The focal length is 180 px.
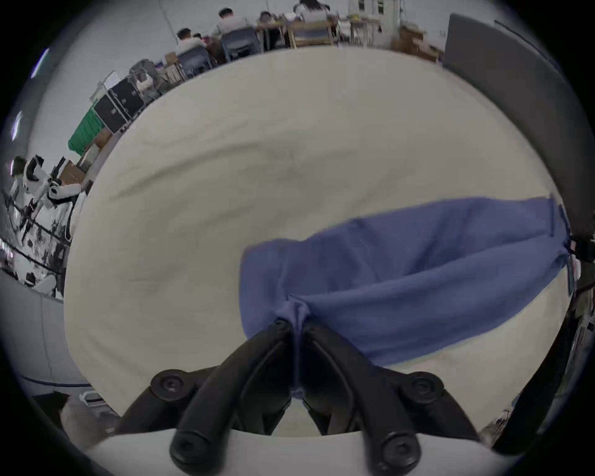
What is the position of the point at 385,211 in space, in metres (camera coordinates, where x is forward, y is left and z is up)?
(0.163, -0.089, 0.027)

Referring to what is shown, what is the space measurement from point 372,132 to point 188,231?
282 mm

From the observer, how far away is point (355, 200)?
0.17 m

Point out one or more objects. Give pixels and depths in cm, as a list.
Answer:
- shirt (401, 283): 14.1 cm

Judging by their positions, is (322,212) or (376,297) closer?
(376,297)

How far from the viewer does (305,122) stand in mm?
236

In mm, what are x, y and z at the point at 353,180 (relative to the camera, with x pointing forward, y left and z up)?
(182, -61, 64)

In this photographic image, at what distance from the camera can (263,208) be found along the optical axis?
183 mm

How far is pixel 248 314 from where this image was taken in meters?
0.15

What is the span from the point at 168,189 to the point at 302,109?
0.856 ft

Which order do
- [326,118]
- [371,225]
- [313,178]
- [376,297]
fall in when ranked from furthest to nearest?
[326,118] > [313,178] > [371,225] > [376,297]

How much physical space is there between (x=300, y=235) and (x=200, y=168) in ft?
0.63

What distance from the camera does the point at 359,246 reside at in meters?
0.17

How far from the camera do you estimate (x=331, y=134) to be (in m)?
0.22

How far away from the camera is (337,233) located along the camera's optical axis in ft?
0.53

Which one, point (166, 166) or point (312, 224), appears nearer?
point (312, 224)

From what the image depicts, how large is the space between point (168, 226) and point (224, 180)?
0.323 feet

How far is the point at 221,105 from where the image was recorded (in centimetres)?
31.7
